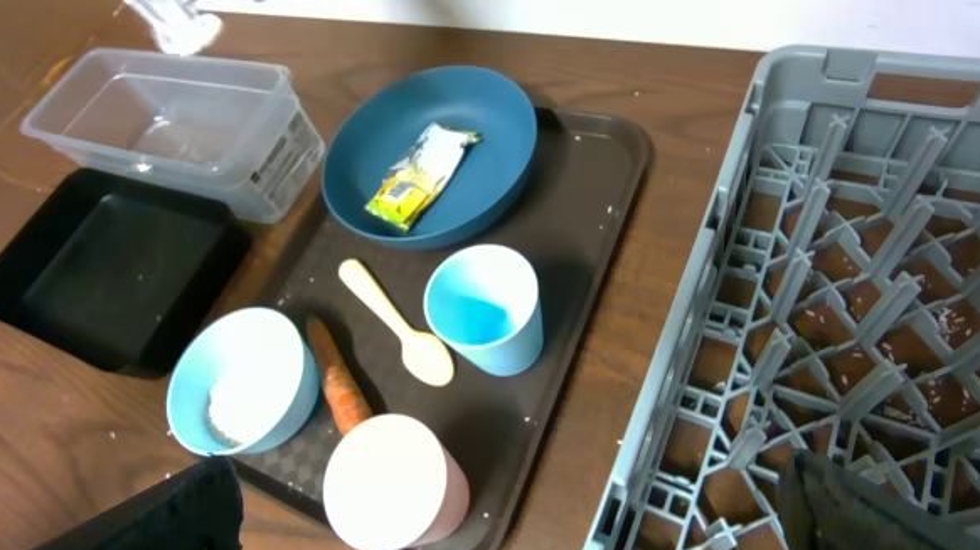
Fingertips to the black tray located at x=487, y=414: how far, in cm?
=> 31.5 centimetres
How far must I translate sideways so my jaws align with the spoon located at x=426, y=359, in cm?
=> 5.9 centimetres left
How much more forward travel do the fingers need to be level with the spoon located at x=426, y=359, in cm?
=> 30.3 centimetres
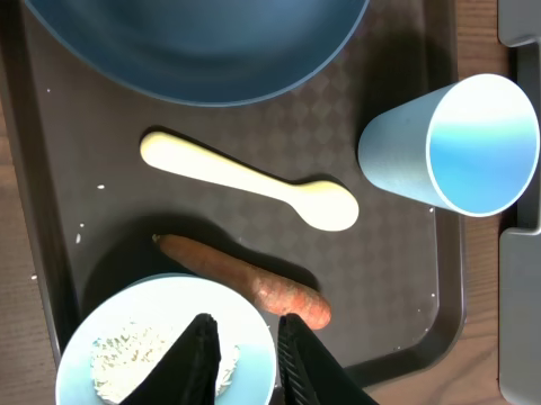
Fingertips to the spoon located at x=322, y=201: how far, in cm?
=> 17.6 centimetres
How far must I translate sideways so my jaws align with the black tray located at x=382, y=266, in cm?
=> 10.8 centimetres right
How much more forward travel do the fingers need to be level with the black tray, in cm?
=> 16.4 centimetres
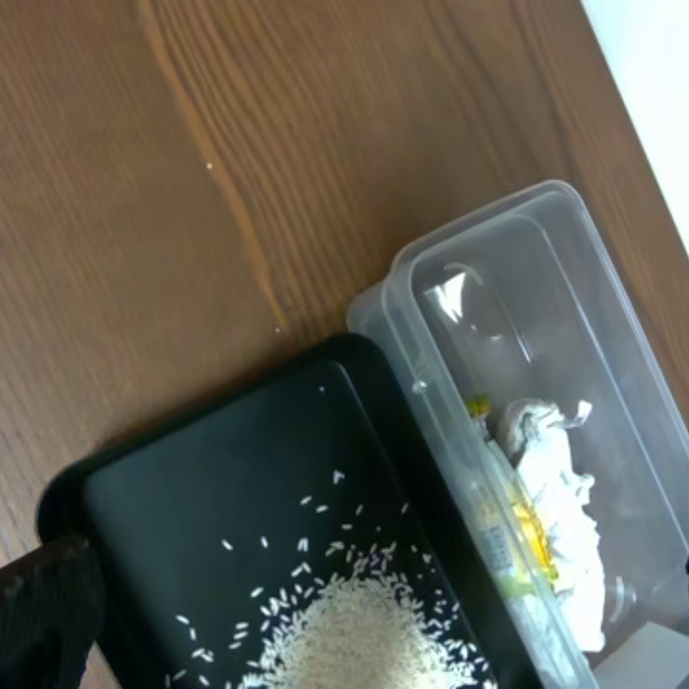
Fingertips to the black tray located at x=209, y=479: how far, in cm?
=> 26.4 centimetres
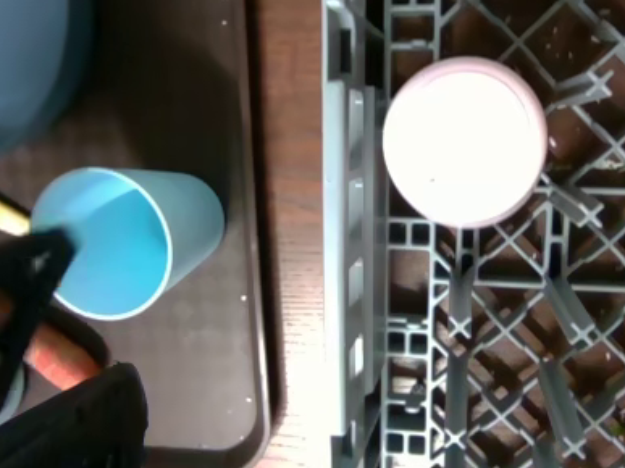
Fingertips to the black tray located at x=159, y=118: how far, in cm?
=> 29.3 centimetres
